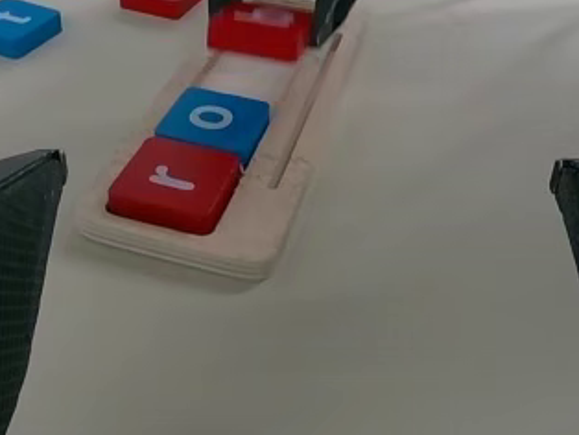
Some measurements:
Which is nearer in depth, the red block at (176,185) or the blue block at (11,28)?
The red block.

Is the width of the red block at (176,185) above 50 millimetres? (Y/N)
N

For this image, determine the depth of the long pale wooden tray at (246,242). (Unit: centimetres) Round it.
Looks like 21 centimetres.

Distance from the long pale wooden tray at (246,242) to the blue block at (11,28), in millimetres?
It comes to 161 millimetres.

